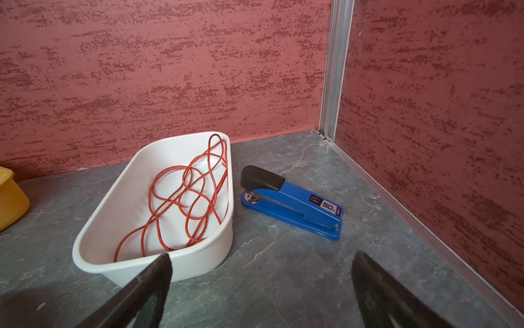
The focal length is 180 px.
Query: find the forward offset of the white tray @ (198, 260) from the fingertips along the gripper's pointing direction
Reply in plain English.
Result: About 6.0 centimetres.
Query: find the forward offset of the blue stapler from the fingertips along the gripper's pointing direction
Reply in plain English.
Result: About 12.8 centimetres.
Query: Before grasping the white tray, does the gripper need to go left?
Result: Yep.
Query: Is the gripper lined up with the blue stapler to within 5 centimetres?
Result: Nope.
